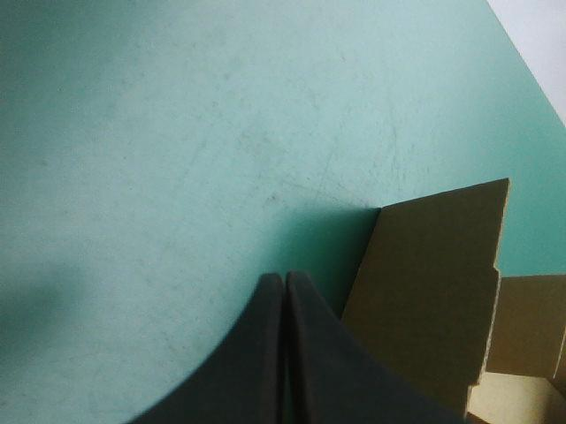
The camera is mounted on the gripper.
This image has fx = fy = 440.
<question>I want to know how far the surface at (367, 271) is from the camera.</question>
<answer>0.315 m</answer>
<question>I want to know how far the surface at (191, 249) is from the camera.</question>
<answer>0.240 m</answer>
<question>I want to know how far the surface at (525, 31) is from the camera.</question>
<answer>0.594 m</answer>
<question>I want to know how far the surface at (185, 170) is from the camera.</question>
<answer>0.245 m</answer>
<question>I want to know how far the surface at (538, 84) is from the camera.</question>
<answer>0.621 m</answer>
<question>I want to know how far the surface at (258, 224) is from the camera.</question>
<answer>0.272 m</answer>
